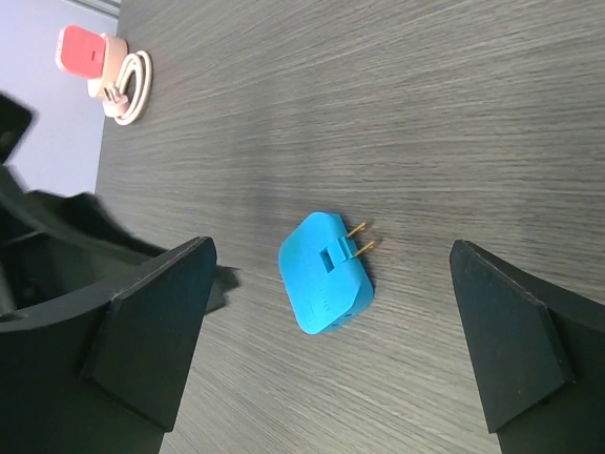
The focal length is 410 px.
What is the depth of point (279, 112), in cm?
32.1
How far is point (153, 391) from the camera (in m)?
0.10
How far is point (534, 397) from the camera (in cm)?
8.6
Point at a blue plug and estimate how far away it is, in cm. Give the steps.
Location: (328, 285)
Opposite edges: (326, 213), (326, 331)
Size in the image = 331 - 213 = 118 px
True size ≈ 6.9 cm
Distance = focal length × true size / size in the image = 410 × 6.9 / 118 = 24.0 cm
